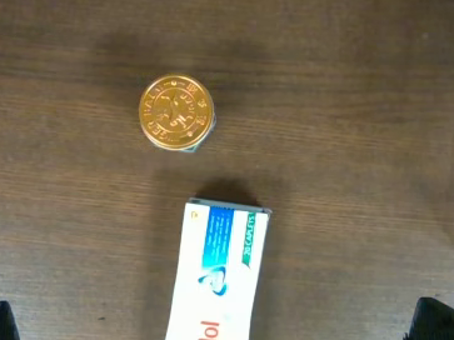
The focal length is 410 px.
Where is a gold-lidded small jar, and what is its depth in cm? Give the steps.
Location: (176, 111)
Edges: (138, 113), (214, 113)
Apparent size = 214 - 138 = 76 px
Actual size: about 4.0 cm
Depth = focal length * actual size / apparent size = 410 * 4.0 / 76 = 21.6 cm
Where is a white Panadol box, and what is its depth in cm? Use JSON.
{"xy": [216, 303], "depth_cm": 23.1}
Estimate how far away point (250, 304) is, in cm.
23.3
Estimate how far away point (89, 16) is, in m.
0.262
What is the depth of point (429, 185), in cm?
26.9
